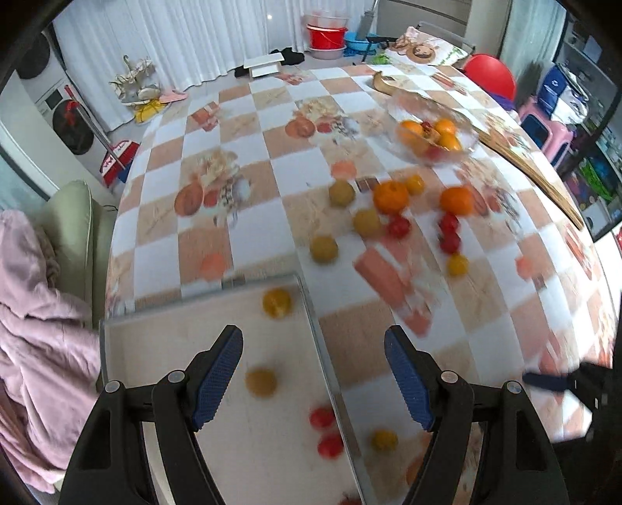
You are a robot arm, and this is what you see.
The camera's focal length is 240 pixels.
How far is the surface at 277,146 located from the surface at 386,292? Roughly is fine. Looks like 225 mm.
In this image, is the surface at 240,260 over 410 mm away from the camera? No
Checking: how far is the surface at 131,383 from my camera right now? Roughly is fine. I'd estimate 171 mm.
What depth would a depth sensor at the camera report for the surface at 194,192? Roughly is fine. I'd say 264 mm.
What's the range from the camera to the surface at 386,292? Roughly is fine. Close to 207 mm.
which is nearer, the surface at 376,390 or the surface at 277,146 The surface at 376,390 is the nearer one.
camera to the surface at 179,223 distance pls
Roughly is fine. Depth: 247 mm.
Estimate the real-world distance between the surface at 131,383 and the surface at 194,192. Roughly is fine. My estimate is 235 mm.
